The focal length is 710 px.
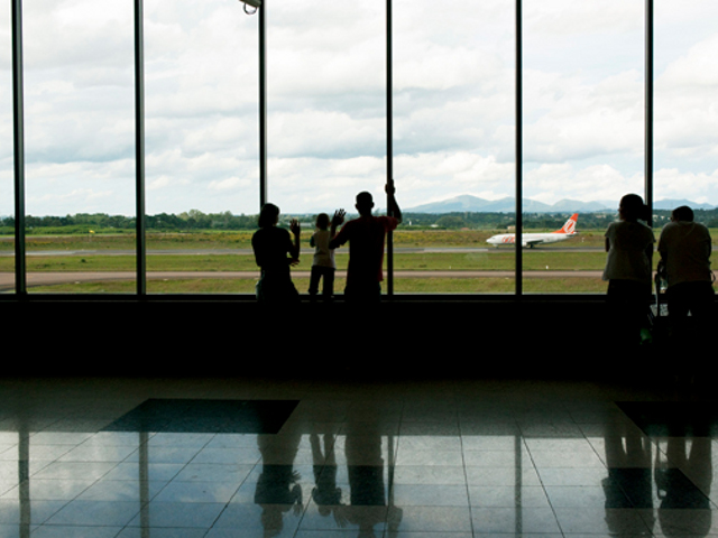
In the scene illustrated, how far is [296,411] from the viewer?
457 cm

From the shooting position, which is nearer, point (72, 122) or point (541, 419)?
point (541, 419)

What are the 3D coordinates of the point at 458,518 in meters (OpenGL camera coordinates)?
(0.39, -0.98, -2.80)

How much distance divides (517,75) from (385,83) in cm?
108

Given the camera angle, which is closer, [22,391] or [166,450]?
[166,450]

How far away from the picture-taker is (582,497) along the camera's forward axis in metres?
3.03

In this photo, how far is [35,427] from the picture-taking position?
423 centimetres

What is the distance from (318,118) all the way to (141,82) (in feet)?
5.15

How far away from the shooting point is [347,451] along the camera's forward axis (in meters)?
3.73

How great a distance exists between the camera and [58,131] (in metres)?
6.20

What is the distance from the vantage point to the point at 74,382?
5.58 m

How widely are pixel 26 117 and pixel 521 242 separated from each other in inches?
172

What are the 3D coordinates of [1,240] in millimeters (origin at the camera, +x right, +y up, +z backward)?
(-3124, 250, -6219)

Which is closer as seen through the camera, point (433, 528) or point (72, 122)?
point (433, 528)

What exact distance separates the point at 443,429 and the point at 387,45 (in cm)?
327

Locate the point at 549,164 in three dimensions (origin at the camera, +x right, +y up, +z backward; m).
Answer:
(1.56, 0.86, -5.83)

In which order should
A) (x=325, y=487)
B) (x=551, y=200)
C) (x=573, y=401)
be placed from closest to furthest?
(x=325, y=487)
(x=573, y=401)
(x=551, y=200)

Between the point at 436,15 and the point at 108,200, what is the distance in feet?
10.5

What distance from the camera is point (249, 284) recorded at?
22.2 feet

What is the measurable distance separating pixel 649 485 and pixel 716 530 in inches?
20.4

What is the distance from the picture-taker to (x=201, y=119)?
6027 mm

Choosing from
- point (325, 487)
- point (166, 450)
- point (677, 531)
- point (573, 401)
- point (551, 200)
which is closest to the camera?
point (677, 531)

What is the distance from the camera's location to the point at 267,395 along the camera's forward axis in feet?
16.7
